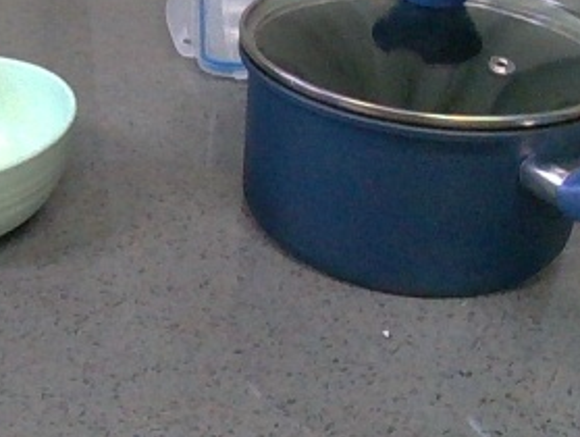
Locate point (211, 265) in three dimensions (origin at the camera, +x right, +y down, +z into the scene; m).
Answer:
(-0.036, 0.021, 0.377)

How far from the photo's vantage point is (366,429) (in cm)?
30.3

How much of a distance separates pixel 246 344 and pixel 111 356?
5.4cm

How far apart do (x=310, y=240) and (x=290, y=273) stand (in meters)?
0.019

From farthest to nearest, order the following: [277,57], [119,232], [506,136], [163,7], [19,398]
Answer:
[163,7]
[119,232]
[277,57]
[506,136]
[19,398]

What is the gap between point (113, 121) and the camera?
19.31 inches

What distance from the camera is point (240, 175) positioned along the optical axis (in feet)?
1.462

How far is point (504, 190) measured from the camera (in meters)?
0.338

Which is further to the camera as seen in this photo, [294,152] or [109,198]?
[109,198]

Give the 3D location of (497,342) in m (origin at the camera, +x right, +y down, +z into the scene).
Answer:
(0.082, 0.049, 0.351)

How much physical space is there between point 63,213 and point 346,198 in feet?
0.478

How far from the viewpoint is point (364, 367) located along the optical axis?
33.1 cm

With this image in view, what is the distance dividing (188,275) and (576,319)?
0.541 ft

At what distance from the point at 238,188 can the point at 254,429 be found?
6.48 inches

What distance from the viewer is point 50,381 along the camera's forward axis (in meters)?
0.307

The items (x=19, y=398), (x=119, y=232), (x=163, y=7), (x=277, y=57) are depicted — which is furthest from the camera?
(x=163, y=7)

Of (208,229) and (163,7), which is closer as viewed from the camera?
(208,229)

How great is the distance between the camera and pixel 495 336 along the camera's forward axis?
35.4 cm

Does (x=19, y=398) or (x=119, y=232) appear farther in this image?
(x=119, y=232)

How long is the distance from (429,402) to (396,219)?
0.073m

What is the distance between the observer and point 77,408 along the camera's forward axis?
0.973 ft

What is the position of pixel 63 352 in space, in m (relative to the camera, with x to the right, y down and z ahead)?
(-0.090, 0.053, 0.321)

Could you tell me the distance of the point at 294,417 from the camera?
0.305 meters
